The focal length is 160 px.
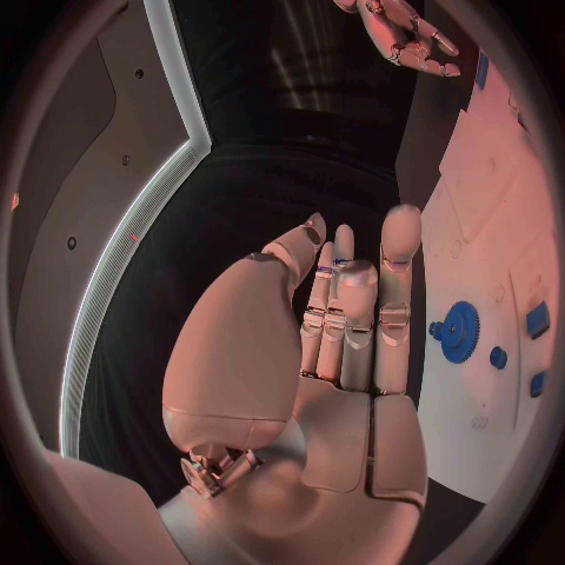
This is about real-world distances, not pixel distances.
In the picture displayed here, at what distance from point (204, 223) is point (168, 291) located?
1.298 ft

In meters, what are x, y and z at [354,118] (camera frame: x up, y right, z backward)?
(0.884, 0.467, -0.789)

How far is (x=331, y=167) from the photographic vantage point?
0.950m

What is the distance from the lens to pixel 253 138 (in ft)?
3.731

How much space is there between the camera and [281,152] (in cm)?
105.4

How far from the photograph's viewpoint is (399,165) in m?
0.522

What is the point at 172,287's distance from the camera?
784mm

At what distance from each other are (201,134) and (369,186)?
1.413 metres

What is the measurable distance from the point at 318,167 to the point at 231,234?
0.670m

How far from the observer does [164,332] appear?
70.5 cm

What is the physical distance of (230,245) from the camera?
824mm

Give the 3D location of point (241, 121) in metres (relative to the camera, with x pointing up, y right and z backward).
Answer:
(1.067, -0.351, -1.035)

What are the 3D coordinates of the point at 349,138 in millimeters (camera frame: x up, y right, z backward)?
(834, 459, -913)

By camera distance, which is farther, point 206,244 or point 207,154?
point 207,154

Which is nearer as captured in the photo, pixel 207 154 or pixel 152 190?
pixel 152 190

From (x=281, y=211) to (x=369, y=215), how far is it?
489 millimetres

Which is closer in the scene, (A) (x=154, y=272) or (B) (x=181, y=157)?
(A) (x=154, y=272)

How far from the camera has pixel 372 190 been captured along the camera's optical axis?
859mm

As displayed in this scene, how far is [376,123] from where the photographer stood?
2.467ft

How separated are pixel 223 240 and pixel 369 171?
102.9 centimetres

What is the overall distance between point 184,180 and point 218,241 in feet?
2.528
